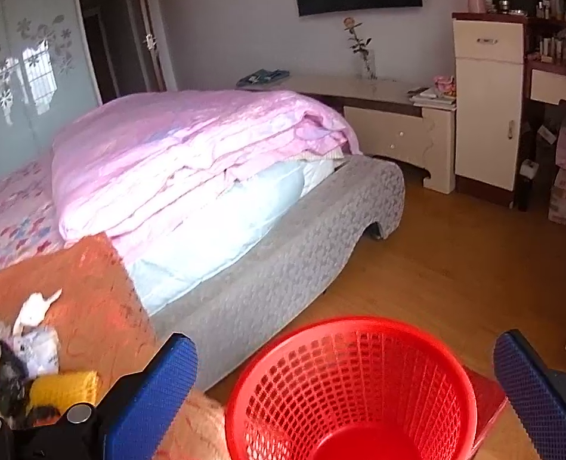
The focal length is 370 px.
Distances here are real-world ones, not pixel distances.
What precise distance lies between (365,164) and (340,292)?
17.17 inches

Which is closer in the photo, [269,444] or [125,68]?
[269,444]

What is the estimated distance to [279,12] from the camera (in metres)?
2.326

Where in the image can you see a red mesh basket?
[348,416]

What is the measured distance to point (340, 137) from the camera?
1.198 m

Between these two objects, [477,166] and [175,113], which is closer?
[175,113]

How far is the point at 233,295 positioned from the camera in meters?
0.911

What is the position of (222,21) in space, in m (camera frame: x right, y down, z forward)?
(-0.612, -1.867, 2.914)

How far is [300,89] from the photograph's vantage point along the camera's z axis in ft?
6.789

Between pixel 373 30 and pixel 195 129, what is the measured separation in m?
1.415

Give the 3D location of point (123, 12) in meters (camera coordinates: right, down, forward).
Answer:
(-1.924, -2.425, 3.358)

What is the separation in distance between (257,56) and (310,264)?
2.307 m

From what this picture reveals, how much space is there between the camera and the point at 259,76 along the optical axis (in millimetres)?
2558

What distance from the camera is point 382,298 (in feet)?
3.618

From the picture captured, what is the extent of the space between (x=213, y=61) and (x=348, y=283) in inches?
118.36

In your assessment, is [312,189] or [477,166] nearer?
[312,189]

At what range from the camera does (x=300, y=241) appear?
1.015m

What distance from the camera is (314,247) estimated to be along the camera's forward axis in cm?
105.4
